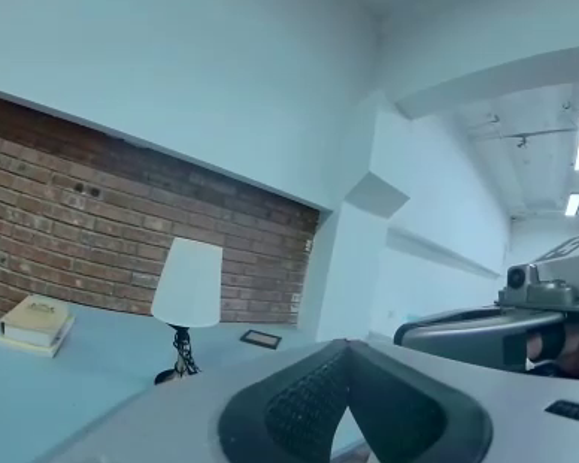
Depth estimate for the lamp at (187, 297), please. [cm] Close to 48.0 cm.
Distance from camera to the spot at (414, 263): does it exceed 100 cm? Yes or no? yes
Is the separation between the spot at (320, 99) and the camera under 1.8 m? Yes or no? yes
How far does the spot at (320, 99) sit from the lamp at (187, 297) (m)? 1.170 m
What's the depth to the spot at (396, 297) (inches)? 67.4 in.
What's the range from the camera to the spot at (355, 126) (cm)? About 119.7 cm from the camera.
